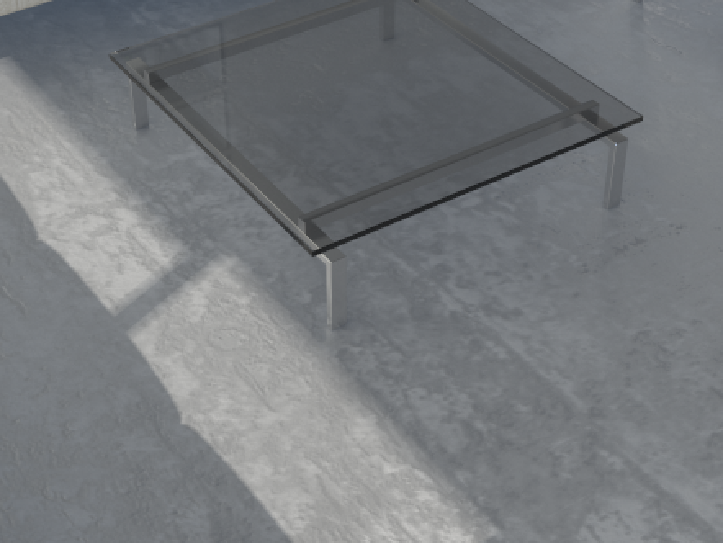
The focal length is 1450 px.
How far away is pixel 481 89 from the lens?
2.79 meters

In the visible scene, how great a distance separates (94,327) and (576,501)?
2.90 ft

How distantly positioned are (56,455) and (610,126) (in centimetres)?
116

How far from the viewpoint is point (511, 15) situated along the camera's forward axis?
133 inches

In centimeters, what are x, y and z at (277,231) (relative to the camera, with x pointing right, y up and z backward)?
(-16, 8, -275)

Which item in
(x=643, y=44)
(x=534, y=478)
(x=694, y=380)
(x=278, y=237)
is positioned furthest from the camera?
(x=643, y=44)

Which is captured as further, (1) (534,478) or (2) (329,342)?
(2) (329,342)

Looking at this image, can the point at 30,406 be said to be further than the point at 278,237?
No

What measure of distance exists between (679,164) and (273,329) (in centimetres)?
93

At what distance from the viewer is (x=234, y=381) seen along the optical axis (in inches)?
95.8

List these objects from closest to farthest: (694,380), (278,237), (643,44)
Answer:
(694,380)
(278,237)
(643,44)

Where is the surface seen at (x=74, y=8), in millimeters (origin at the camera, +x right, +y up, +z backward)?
(-688, 629, -3418)

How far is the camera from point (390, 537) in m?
2.18

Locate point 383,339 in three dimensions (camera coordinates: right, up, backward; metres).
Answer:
(0.04, -0.12, -2.52)

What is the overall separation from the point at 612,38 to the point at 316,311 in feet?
3.77

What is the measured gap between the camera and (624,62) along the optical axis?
3.22 m

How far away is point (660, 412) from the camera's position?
2385 millimetres

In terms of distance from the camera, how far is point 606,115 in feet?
8.91

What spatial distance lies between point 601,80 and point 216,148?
3.18 ft

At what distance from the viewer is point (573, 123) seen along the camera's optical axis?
269 cm

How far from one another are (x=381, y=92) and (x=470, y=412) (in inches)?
27.9

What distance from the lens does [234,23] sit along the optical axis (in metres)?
2.98
